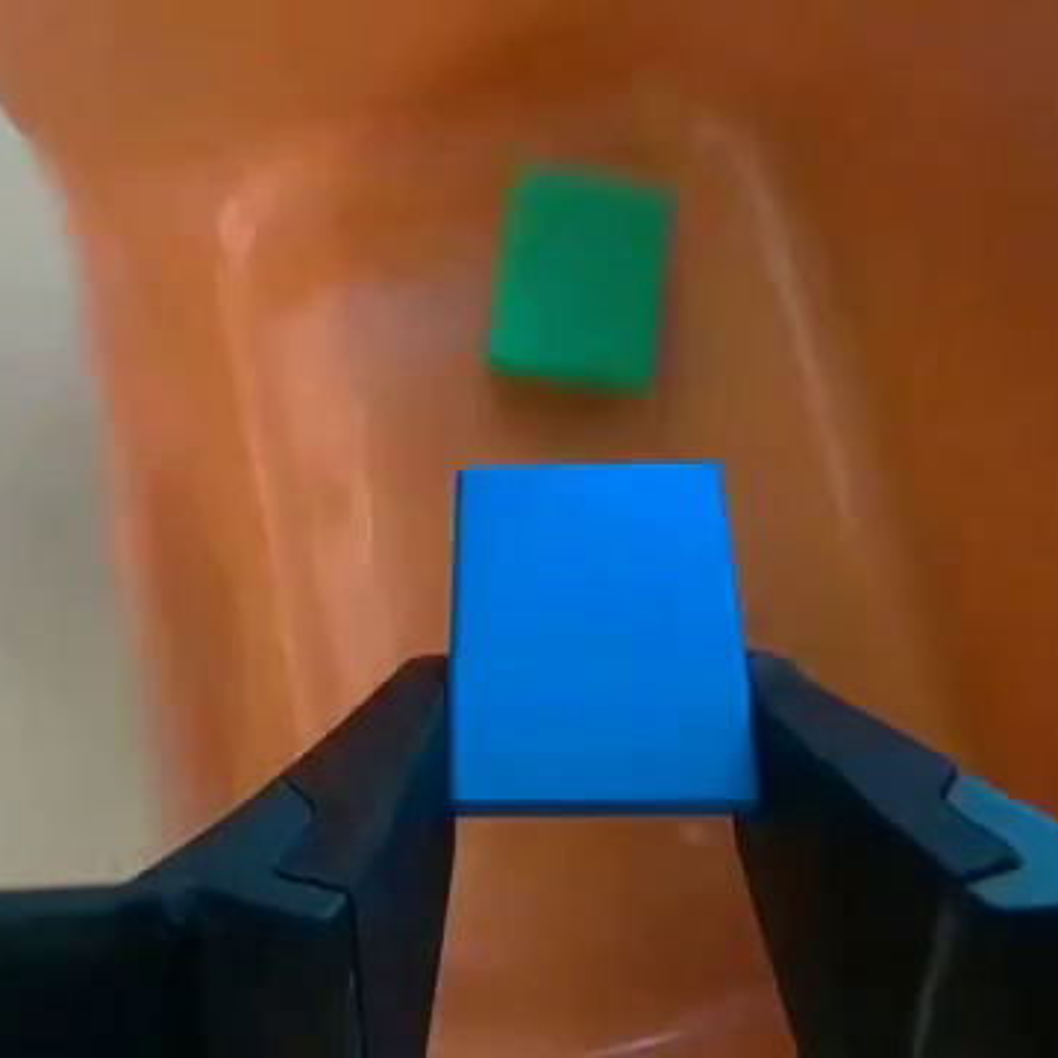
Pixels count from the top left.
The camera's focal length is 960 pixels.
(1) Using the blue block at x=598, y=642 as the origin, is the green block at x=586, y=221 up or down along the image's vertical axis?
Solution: Up
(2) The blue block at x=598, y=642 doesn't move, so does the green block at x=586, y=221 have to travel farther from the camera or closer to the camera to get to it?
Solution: Closer
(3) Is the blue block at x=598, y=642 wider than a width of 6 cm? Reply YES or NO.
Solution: NO
